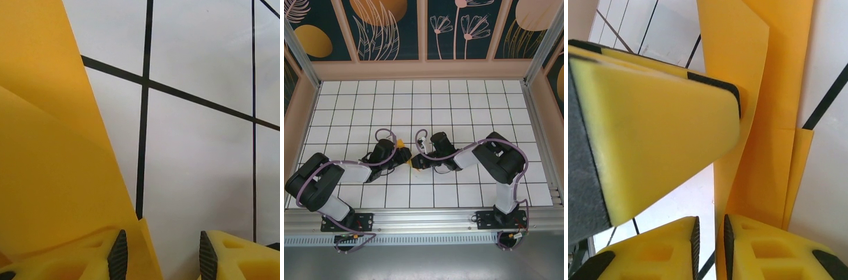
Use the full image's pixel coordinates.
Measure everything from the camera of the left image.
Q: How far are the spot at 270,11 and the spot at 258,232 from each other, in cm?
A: 18 centimetres.
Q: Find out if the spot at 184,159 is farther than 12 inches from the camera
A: Nope.
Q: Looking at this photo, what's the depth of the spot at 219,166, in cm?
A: 16 centimetres.
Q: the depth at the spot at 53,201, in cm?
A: 9 centimetres.
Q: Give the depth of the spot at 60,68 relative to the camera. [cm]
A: 10 centimetres.
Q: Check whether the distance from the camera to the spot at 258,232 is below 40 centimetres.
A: Yep.
